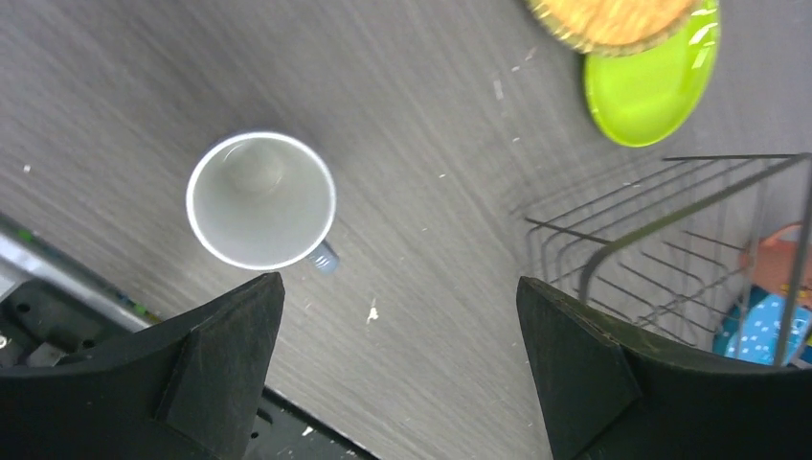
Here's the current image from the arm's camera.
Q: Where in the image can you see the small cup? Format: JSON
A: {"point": [260, 200]}
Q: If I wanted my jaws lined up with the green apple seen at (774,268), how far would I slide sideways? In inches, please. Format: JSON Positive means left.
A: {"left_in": null}
